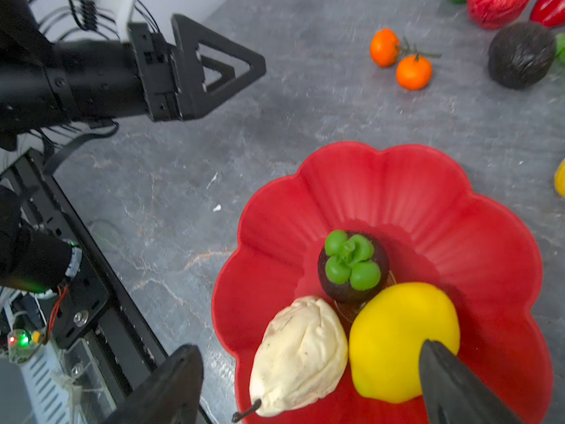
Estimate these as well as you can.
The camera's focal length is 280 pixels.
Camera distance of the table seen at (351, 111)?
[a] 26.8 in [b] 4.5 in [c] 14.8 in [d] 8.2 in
c

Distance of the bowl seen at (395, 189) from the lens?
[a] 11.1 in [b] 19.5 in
a

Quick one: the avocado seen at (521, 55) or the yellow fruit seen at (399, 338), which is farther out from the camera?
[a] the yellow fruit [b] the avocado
b

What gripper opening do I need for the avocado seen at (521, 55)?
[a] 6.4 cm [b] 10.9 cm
a

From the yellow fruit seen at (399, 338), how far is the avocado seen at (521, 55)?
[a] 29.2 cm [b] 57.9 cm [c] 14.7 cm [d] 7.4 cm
a

